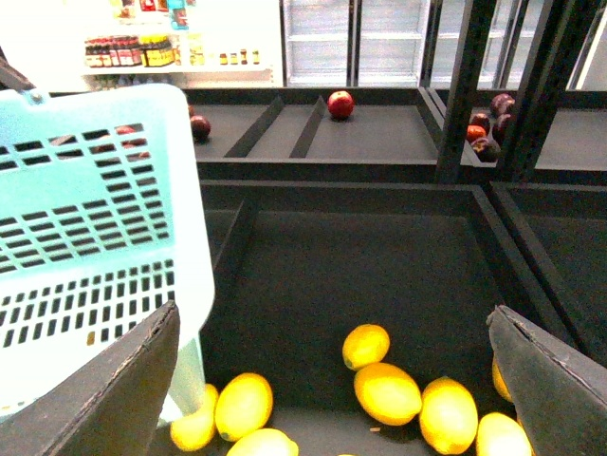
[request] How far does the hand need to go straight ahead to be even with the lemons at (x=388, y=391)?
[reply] 22.2 centimeters
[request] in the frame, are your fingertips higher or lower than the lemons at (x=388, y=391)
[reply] higher
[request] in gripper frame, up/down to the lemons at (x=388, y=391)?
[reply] 32.5 centimeters down
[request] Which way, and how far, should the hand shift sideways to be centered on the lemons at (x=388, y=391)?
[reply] 9.3 centimeters to the right
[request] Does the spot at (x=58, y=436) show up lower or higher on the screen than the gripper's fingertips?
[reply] lower
